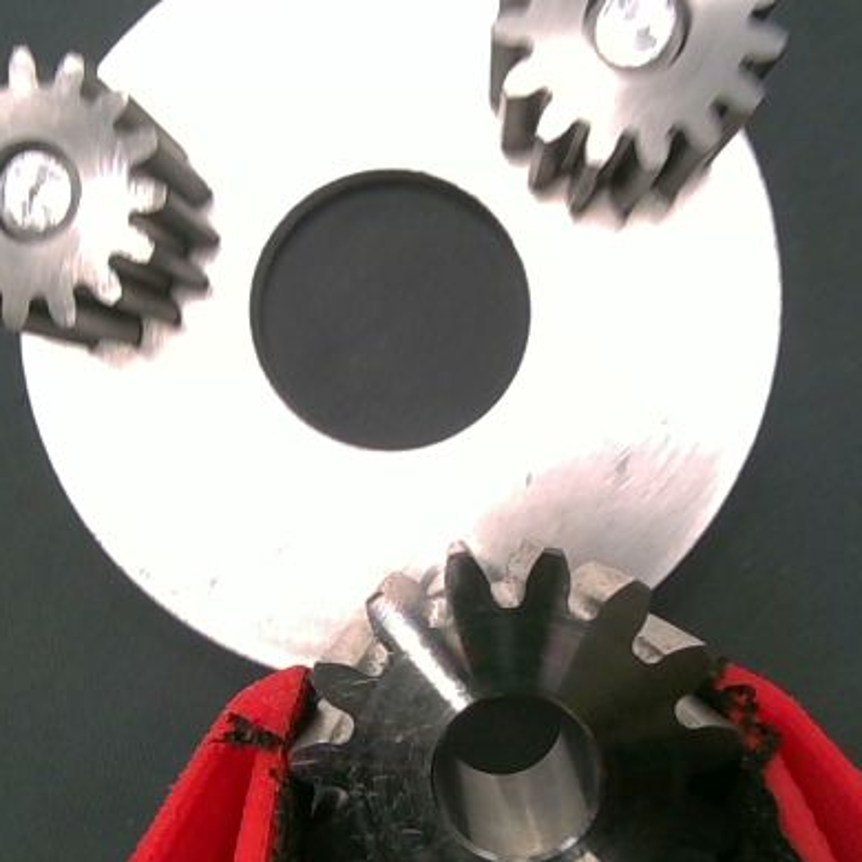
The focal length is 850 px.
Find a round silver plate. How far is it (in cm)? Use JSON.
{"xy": [303, 69], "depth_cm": 15.5}
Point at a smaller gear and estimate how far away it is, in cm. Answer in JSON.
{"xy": [62, 206], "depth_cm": 13.3}
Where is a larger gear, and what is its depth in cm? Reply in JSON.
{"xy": [496, 776], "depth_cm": 8.5}
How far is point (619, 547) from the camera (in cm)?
15.6
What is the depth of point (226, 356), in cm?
15.9
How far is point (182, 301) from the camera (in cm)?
15.8
